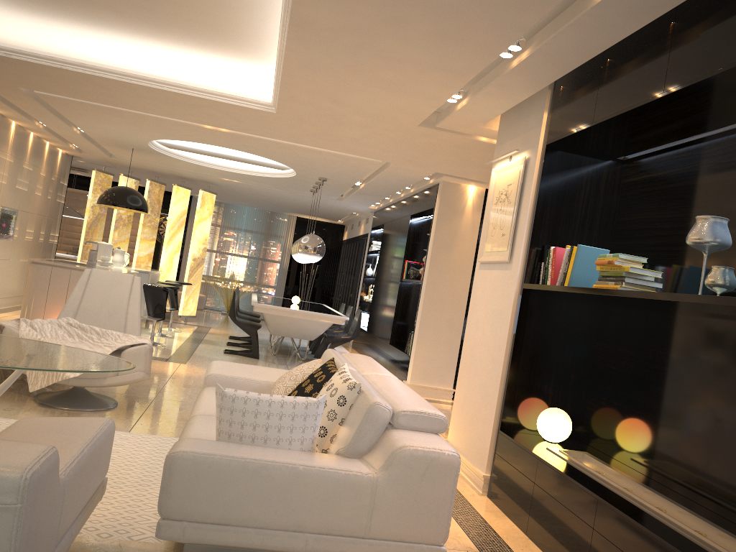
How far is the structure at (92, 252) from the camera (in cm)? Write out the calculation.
Edge pixels: (91, 241), (91, 267)
True size ≈ 32.3 cm
Apparent size = 267 − 241 = 26 px
Focal length ≈ 640 px
Depth = focal length × true size / apparent size = 640 × 32.3 / 26 = 795.1 cm
